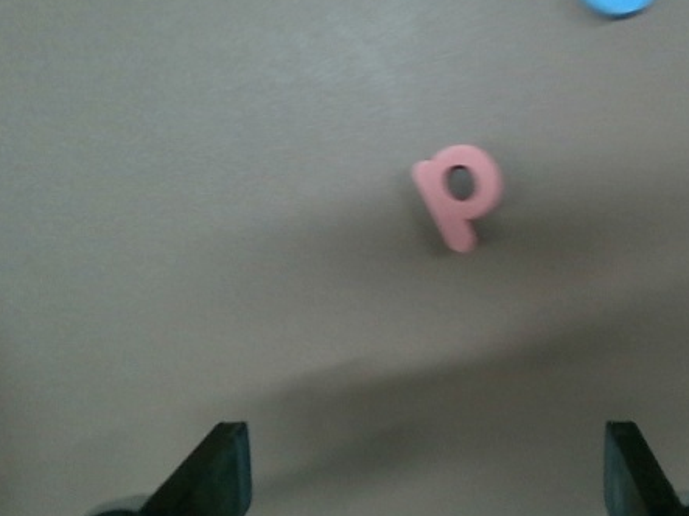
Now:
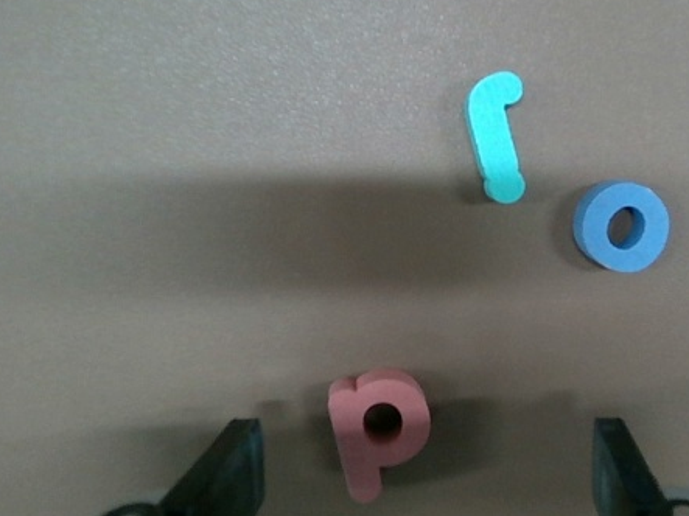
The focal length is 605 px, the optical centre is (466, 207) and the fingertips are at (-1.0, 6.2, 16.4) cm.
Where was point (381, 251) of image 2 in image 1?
[422, 49]
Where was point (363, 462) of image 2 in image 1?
[453, 218]
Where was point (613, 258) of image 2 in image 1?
[616, 3]
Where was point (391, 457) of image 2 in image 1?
[474, 210]
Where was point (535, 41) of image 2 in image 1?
out of view
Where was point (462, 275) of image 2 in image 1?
[492, 53]
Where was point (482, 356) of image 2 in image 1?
[529, 118]
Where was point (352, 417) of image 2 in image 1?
[434, 180]
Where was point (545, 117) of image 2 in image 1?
out of view
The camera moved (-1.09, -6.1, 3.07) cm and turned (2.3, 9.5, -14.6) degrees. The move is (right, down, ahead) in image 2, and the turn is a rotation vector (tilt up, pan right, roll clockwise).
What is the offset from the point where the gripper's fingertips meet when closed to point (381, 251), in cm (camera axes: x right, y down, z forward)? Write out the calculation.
In image 1: (422, 49)
Lens distortion: small
Corrected for the turn = (422, 49) rotated by (-2.3, -9.5, 14.6) degrees = (360, 53)
Parallax in y = 53 - 251 = -198 px
Pixels from centre = 53 - 207 = -154 px
Depth = (focal length * move down - pixels from centre * move ahead) / parallax = (605 * (-6.1) - (-154) * 3.07) / (-198) = (-3690.5 - (-472.78)) / (-198) = -3217.72 / (-198) = 16.3 cm
Right of the camera = (x - centre x) * depth / focal length = (381 - 466) * 16.3 / 605 = -2.3 cm
Down from the camera = (y - centre y) * depth / focal length = (251 - 207) * 16.3 / 605 = 1.2 cm
Offset = (right, down, depth) - fingertips = (-2.3, 1.2, 16.3) - (-1.0, 6.2, 16.4) = (-1.3, -5.0, -0.1) cm
Between the fingers? no
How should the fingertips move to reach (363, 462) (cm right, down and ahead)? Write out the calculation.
In image 1: (453, 218)
Lens distortion: small
Corrected for the turn = (453, 218) rotated by (-2.3, -9.5, 14.6) degrees = (347, 226)
Parallax in y = 226 - 462 = -236 px
Pixels from centre = 226 - 207 = 19 px
Depth = (focal length * move down - pixels from centre * move ahead) / parallax = (605 * (-6.1) - 19 * 3.07) / (-236) = (-3690.5 - 58.33) / (-236) = -3748.83 / (-236) = 15.9 cm
Right of the camera = (x - centre x) * depth / focal length = (363 - 466) * 15.9 / 605 = -2.7 cm
Down from the camera = (y - centre y) * depth / focal length = (462 - 207) * 15.9 / 605 = 6.7 cm
Offset = (right, down, depth) - fingertips = (-2.7, 6.7, 15.9) - (-1.0, 6.2, 16.4) = (-1.7, 0.5, -0.5) cm
Between the fingers? yes
